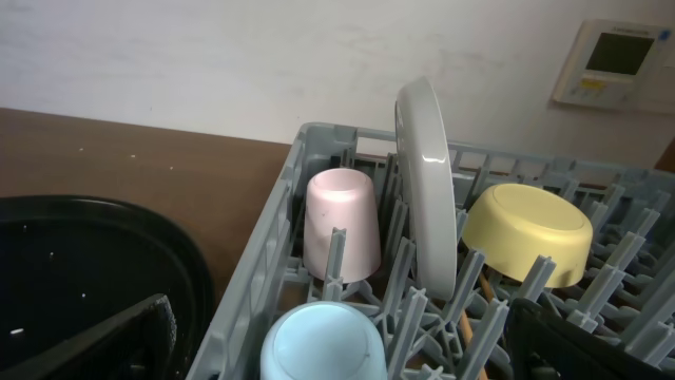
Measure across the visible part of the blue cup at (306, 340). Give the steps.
Real size ~ 5.5 cm
Edges: (265, 340), (381, 340)
Size in pixels = 381 - 265 = 116 px
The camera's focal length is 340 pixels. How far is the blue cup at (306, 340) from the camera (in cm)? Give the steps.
Distance = focal length * real size / size in pixels = 340 * 5.5 / 116 = 16.1 cm
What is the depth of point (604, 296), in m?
0.262
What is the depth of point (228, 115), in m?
0.602
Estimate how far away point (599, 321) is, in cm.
31.4
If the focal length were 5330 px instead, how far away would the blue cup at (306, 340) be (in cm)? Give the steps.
Distance = focal length * real size / size in pixels = 5330 * 5.5 / 116 = 252.7 cm
